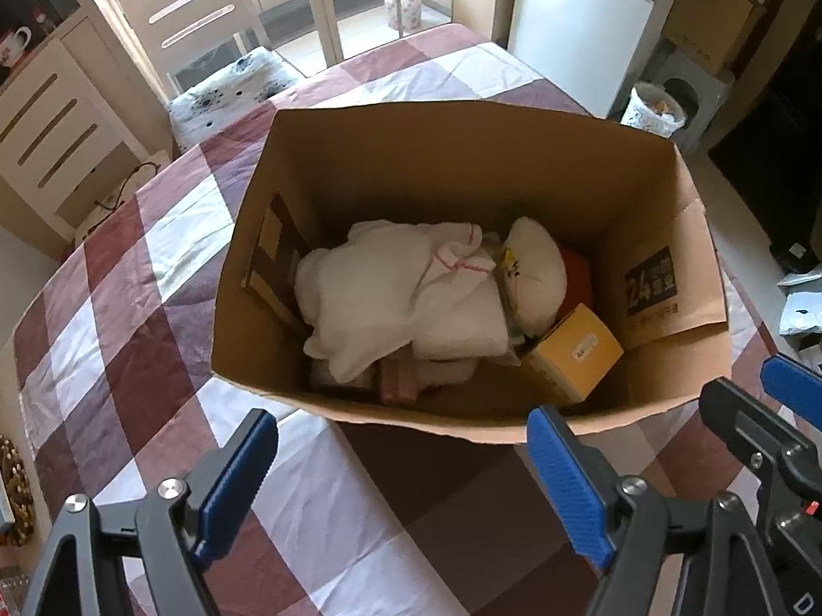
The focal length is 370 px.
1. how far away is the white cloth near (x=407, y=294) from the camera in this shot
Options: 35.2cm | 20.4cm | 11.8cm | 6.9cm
20.4cm
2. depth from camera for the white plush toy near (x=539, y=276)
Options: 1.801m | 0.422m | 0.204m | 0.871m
0.204m
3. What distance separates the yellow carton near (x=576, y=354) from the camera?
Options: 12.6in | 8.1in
8.1in
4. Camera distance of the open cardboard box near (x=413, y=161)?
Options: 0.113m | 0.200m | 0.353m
0.200m
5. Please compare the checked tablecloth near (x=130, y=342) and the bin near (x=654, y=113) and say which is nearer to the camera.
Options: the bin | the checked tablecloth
the checked tablecloth
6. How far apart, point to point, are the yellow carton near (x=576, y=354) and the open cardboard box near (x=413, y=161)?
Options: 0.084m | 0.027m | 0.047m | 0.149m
0.149m
